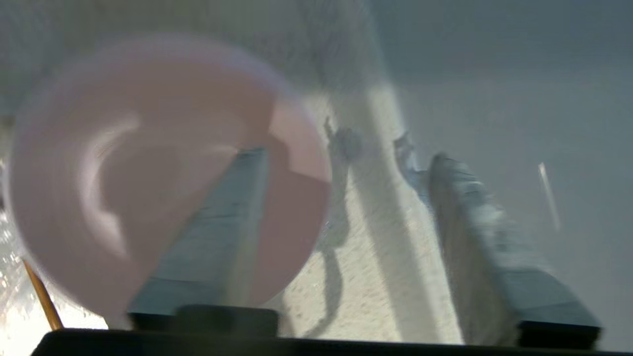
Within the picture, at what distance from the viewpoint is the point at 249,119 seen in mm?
165

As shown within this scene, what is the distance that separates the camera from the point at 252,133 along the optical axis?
168mm

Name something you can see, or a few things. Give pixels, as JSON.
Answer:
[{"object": "pale pink bowl", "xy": [124, 163]}]

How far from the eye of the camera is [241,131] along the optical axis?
16.7 cm
